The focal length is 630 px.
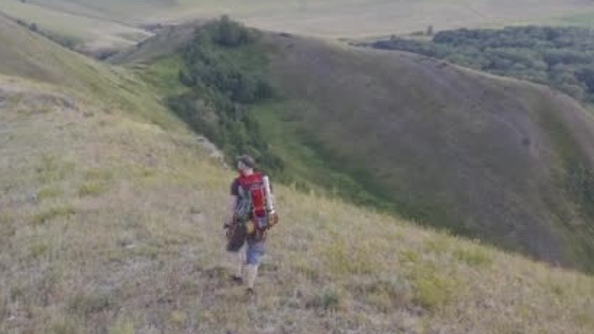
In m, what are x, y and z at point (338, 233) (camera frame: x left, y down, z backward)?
(-0.90, 1.47, -14.26)

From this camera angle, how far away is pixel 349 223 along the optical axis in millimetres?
15755

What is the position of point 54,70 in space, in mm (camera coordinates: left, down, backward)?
(22911, -9149, -58036)

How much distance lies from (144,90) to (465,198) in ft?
120

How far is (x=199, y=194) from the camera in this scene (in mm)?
16888

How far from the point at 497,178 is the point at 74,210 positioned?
50.7m

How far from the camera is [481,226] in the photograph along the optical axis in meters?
55.4

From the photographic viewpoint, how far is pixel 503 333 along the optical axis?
965 centimetres

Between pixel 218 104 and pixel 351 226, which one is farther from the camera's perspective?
pixel 218 104

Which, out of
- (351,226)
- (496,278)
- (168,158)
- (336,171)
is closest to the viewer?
(496,278)

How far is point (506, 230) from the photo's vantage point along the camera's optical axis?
2134 inches

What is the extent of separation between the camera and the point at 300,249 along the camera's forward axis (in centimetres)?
1269

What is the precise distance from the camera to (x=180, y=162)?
22747mm

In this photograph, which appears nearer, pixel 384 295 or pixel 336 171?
pixel 384 295

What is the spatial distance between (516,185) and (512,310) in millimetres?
50254

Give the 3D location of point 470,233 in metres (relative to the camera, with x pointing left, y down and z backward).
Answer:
(-14.45, 5.55, -54.76)

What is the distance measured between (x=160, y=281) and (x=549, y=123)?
62728mm

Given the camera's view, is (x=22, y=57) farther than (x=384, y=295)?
Yes

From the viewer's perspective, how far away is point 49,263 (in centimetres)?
1124

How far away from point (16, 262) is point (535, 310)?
921cm

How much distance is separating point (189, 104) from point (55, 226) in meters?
56.4

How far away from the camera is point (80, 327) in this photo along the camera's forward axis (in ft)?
28.7

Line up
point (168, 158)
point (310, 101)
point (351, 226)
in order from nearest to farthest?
point (351, 226), point (168, 158), point (310, 101)
